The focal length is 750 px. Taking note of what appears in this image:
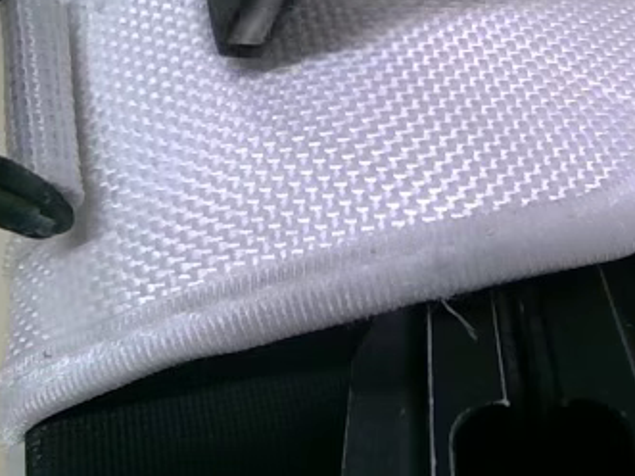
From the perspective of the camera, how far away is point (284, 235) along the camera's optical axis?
74 millimetres

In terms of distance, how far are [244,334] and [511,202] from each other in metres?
0.029

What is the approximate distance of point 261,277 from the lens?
7.3cm

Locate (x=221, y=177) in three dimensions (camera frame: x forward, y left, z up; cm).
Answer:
(7.9, 1.0, 0.6)

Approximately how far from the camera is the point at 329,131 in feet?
0.252

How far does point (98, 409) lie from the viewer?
9.3cm

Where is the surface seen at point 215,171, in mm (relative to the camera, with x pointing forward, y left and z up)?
(79, 10, 7)

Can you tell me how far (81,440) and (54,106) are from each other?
1.49 inches

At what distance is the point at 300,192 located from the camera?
0.246 ft

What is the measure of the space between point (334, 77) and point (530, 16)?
2.5 centimetres

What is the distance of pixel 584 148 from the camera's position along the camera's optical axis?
7.6 centimetres

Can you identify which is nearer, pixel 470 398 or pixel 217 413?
pixel 470 398

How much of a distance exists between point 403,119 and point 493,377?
27 mm

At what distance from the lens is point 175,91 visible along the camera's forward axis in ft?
0.273

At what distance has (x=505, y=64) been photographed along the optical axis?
0.264 feet

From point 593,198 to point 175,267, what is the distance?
4.2cm

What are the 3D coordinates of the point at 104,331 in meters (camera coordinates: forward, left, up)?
(0.080, 0.021, -0.009)

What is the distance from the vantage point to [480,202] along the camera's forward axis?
0.231ft

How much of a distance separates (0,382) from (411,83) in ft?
0.181
